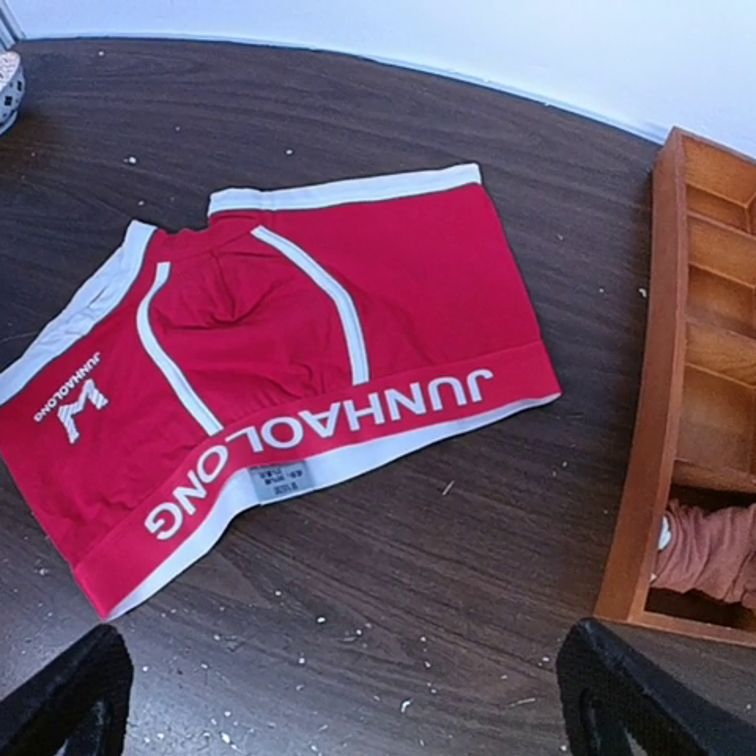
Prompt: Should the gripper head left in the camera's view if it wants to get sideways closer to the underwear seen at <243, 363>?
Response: yes

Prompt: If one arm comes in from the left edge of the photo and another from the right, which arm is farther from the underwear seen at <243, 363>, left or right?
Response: right

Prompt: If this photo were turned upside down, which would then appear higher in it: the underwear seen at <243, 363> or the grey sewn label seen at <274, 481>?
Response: the grey sewn label

